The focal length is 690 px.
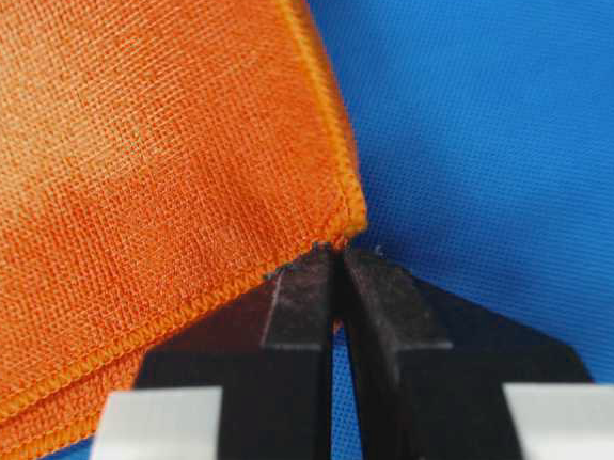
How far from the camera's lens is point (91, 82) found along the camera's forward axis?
175mm

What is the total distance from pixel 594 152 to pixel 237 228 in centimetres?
8.6

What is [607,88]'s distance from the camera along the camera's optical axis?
16.4 cm

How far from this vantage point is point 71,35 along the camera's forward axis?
17.6cm

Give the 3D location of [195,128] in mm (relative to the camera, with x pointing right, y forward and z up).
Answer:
(-28, 173, 25)

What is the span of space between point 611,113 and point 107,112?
122 mm

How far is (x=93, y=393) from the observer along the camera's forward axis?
0.542ft

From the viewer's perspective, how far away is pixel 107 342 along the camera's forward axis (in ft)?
0.546

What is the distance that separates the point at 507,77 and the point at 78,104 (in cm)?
10.6

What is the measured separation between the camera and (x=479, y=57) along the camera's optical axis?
168 millimetres

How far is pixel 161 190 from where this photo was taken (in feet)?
0.562

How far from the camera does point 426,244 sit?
0.160 meters

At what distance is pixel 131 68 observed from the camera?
174 millimetres

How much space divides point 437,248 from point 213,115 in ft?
0.210

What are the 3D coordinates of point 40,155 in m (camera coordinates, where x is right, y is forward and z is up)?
(-0.067, 0.173, 0.019)

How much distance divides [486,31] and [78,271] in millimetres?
115

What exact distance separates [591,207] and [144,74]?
0.112 m

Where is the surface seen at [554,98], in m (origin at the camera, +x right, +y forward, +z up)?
(0.059, 0.165, 0.031)
